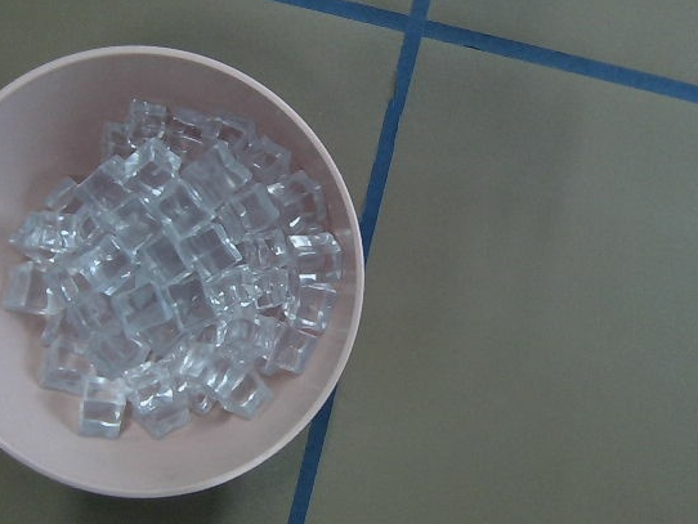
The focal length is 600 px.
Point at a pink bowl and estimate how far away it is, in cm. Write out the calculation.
Location: (35, 134)
Edges: (148, 46), (148, 496)
Size in the image = 496 - 46 = 450 px
Real size ≈ 20.0 cm
Depth = focal length · real size / size in the image = 600 · 20.0 / 450 = 26.7 cm
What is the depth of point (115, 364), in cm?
31.0
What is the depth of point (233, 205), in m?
0.302
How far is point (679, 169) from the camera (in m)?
0.358
